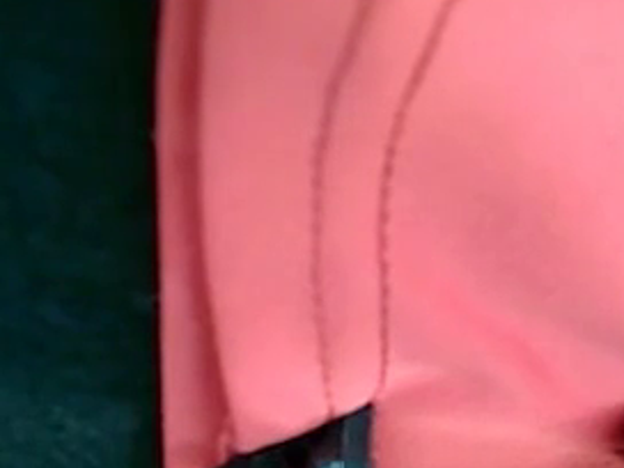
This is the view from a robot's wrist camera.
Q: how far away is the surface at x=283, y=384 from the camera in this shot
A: 12.2 cm.
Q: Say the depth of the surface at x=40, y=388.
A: 13.4 cm.
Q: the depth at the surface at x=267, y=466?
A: 11.6 cm.
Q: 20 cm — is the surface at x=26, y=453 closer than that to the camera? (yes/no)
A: Yes.
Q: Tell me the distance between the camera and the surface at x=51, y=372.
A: 13.3 cm.
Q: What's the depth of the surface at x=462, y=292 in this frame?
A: 12.4 cm.
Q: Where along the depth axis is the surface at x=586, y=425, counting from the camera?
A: 13.4 cm.
